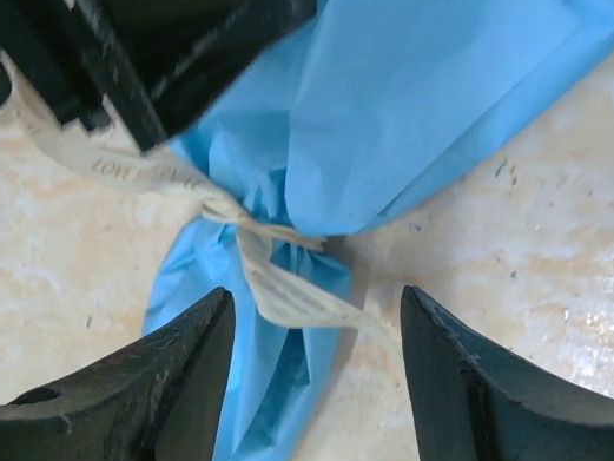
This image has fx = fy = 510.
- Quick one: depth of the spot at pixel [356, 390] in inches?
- ~10.9 inches.
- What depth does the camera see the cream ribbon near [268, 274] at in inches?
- ~9.0 inches.
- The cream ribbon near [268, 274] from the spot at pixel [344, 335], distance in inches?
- ~2.9 inches.
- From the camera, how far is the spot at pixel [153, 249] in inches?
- ~12.6 inches.
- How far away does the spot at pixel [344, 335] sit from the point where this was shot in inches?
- ~11.0 inches.
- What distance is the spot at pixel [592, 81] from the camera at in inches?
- ~9.1 inches.
